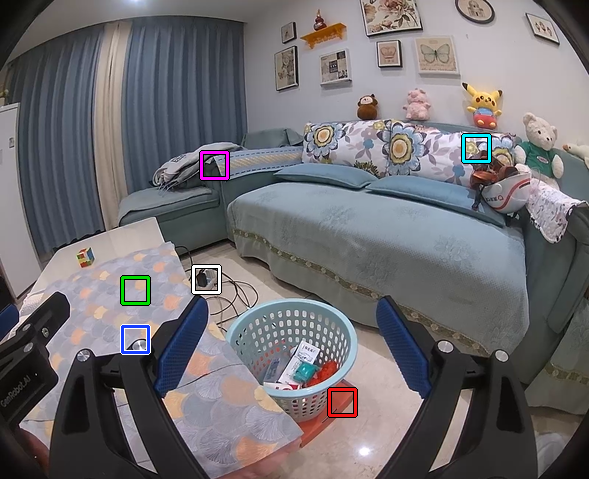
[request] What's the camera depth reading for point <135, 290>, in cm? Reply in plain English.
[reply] Estimated at 47.2 cm.
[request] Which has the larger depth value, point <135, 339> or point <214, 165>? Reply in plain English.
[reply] Point <214, 165>, by depth.
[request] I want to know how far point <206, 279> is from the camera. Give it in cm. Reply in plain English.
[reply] It's roughly 113.5 cm from the lens.
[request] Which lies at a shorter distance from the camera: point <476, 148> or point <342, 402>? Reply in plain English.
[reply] Point <342, 402> sits closer.
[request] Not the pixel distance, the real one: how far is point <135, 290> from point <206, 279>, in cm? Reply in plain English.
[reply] 67.2 cm or so.
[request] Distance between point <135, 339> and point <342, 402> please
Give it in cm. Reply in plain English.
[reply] Around 52.8 cm.
